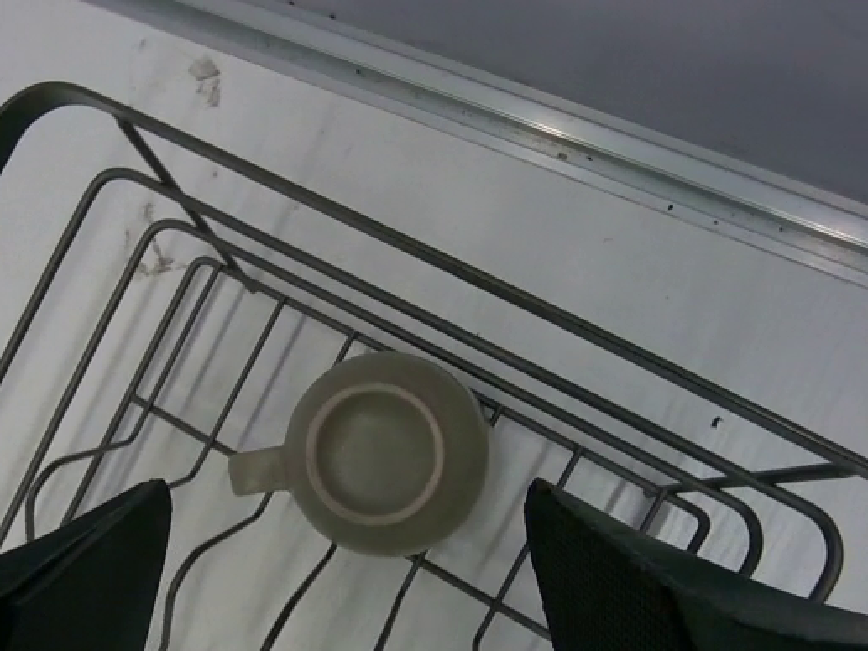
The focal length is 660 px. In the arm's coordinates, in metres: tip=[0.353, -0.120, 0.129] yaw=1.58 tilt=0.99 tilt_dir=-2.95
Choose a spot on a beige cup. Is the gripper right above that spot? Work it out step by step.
Beige cup: pixel (380, 462)
Spot straight below the gripper: (379, 485)
Gap right in the image ≈ 0.000 m
Gap up in the image ≈ 0.007 m
Image right, in the arm's axes = (cos(yaw), sin(yaw)) = (cos(1.58), sin(1.58)) = (-0.009, 1.000)
Image up, in the arm's axes = (-sin(yaw), cos(yaw)) = (-1.000, -0.009)
Move = gap right × image right + gap up × image up = 0.000 × (-0.009, 1.000) + 0.007 × (-1.000, -0.009) = (-0.007, 0.000) m
Goal = tip + move = (0.353, -0.120) + (-0.007, 0.000) = (0.346, -0.120) m
Distance to move = √((-0.007)² + 0.000²) = 0.007 m
Lined up (within 0.02 m)? 0.007 < 0.02, so yes
